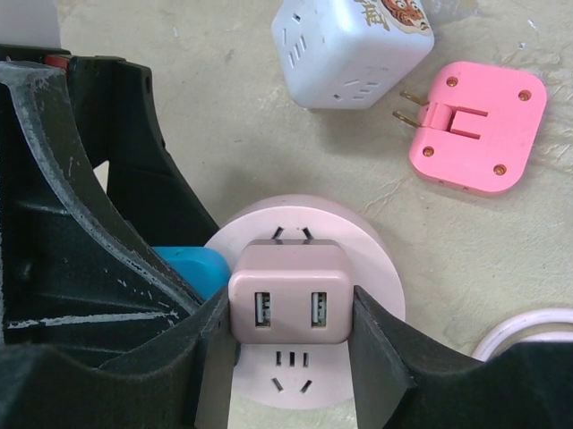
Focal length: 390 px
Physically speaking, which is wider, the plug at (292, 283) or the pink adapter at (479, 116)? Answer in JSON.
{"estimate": "pink adapter"}
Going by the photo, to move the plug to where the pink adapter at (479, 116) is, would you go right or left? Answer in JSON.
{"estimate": "right"}
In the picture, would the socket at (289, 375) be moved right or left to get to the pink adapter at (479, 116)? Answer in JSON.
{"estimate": "right"}
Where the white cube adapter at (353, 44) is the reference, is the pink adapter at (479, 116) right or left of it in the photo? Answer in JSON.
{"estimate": "right"}
